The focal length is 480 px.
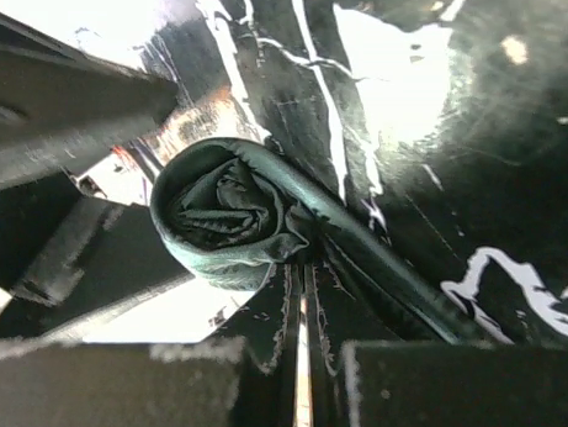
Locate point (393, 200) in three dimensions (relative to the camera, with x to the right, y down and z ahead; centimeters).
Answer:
(2.0, -0.2, 8.9)

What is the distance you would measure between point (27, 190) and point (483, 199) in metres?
0.18

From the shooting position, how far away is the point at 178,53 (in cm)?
14.0

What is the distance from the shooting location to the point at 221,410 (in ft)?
0.11

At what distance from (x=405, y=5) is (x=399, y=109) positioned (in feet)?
0.06

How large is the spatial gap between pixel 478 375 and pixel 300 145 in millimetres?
82

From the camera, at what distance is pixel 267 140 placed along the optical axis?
12.6 cm

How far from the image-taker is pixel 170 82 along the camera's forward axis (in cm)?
12.2

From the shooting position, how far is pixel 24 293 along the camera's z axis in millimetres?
188

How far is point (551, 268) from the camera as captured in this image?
63 mm

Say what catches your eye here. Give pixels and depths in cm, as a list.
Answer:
- roll (224,207): 14.0 cm

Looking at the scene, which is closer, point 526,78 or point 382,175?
point 526,78

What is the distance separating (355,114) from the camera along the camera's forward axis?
7.9 cm

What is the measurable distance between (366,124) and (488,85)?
0.095 ft

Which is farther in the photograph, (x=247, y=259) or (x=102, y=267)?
(x=102, y=267)

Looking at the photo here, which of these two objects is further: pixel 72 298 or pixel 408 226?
pixel 72 298

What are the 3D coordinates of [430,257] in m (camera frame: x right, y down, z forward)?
(0.028, 0.008, 0.093)

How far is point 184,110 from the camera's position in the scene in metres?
0.19
